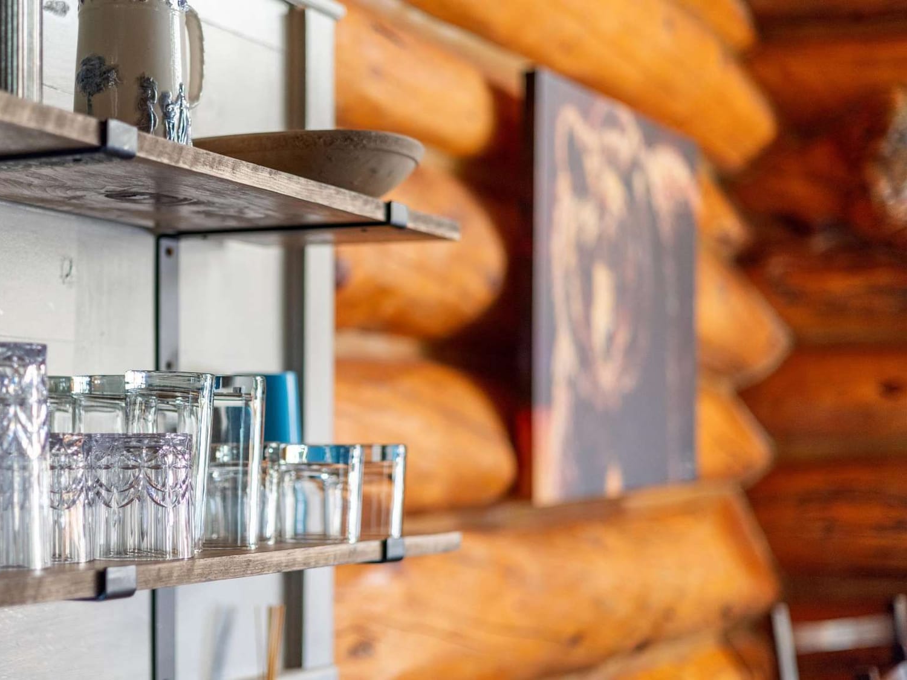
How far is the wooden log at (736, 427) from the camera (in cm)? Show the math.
Opposite edges: (723, 381), (723, 480)
True span ~ 16.5 cm
Apparent span = 480 - 381 = 99 px
Focal length ~ 2620 px
Depth = focal length * true span / apparent span = 2620 * 16.5 / 99 = 436.7 cm
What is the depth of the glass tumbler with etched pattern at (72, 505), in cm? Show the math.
Opposite edges: (67, 432), (70, 563)
True span ~ 9.9 cm
Apparent span = sqrt((70 - 67)**2 + (563 - 432)**2) = 131 px
Depth = focal length * true span / apparent span = 2620 * 9.9 / 131 = 198.0 cm
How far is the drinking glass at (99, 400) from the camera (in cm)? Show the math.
Opposite edges: (98, 374), (98, 433)
True span ~ 4.7 cm
Apparent span = 433 - 374 = 59 px
Depth = focal length * true span / apparent span = 2620 * 4.7 / 59 = 208.7 cm
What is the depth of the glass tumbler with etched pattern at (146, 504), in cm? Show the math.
Opposite edges: (139, 433), (139, 559)
True span ~ 9.7 cm
Apparent span = 559 - 433 = 126 px
Depth = focal length * true span / apparent span = 2620 * 9.7 / 126 = 201.7 cm
